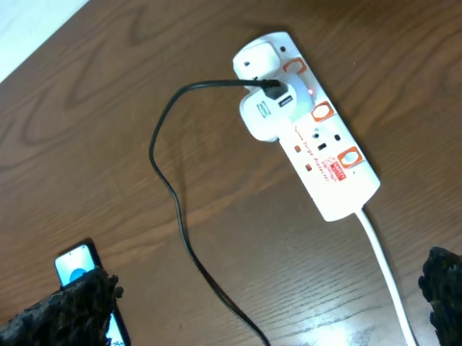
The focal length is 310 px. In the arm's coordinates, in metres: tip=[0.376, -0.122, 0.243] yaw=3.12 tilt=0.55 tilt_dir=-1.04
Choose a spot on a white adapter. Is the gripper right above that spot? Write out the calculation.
White adapter: at (297, 118)
Going straight down, the gripper lands at: (326, 214)
Error right in the picture ≈ -0.024 m
Error up in the picture ≈ 0.093 m
Picture right, in the arm's axes = (cos(yaw), sin(yaw)) = (cos(3.12), sin(3.12)) = (-1.000, 0.022)
Picture up, in the arm's axes = (-sin(yaw), cos(yaw)) = (-0.022, -1.000)
Move = error right × picture right + error up × picture up = -0.024 × (-1.000, 0.022) + 0.093 × (-0.022, -1.000) = (0.022, -0.094) m
Target = tip + move = (0.376, -0.122) + (0.022, -0.094) = (0.398, -0.216) m
Distance to move = √(0.022² + (-0.094)²) = 0.097 m
Lined up (within 0.02 m)? 0.097 ≥ 0.02, so no
